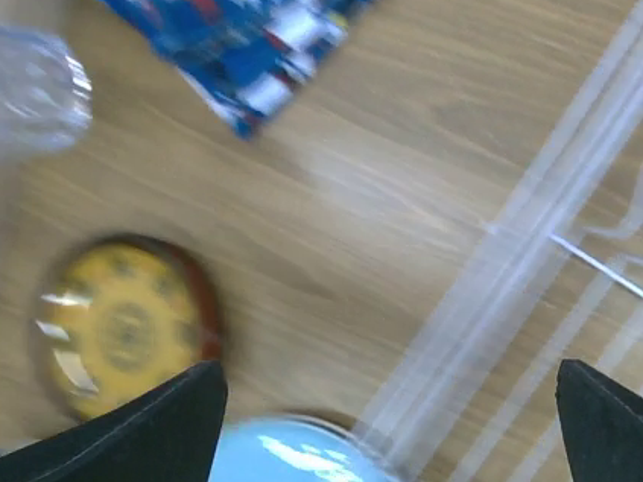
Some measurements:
Q: Ignoring left-right and up-down, how far ahead of the fingers along the approach axis is the blue-red-white patterned cloth at pixel (x=245, y=8)?
A: 351 millimeters
Q: How far left or right of the fingertips is the red-yellow plate at pixel (x=126, y=317)?
A: left: 212 millimeters
Q: left or right of the gripper, the blue-red-white patterned cloth at pixel (x=245, y=8)?
A: left
